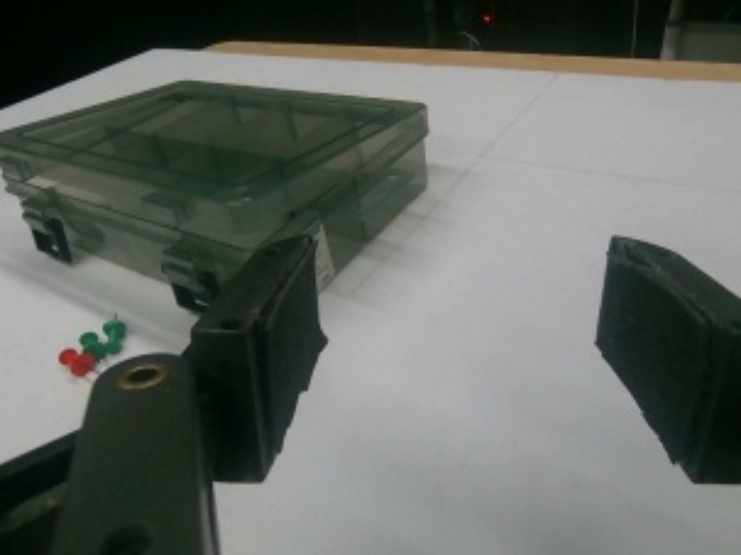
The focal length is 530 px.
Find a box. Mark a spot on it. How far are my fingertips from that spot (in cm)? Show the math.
Where the fingertips would meet: at (459, 292), depth ≈ 11.2 cm
Box: at (165, 179), depth ≈ 20.6 cm
Ahead = object depth − fingertip depth = 20.6 − 11.2 = 9.4 cm
Right of the fingertips ≈ -10.7 cm
Down from the fingertips ≈ -3.8 cm
Straight-line distance = √(ahead² + right² + down²) = √(9.4² + (-10.7)² + (-3.8)²) = 14.7 cm
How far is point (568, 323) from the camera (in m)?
0.204
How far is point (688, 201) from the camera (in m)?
0.258
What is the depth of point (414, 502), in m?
0.154
